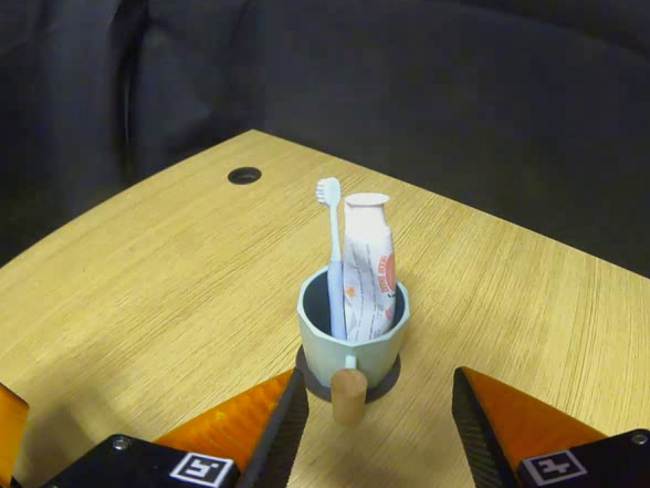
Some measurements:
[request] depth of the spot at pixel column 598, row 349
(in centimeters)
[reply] Around 28 cm.
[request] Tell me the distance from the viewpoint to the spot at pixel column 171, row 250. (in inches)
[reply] Around 17 in.
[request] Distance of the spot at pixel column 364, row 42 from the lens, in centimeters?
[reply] Around 35 cm.
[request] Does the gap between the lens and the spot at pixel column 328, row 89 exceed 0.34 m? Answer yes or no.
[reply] Yes.
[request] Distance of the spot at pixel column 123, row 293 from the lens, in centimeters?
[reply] Around 36 cm.
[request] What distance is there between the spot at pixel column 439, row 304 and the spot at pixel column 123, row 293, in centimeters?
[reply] Around 36 cm.
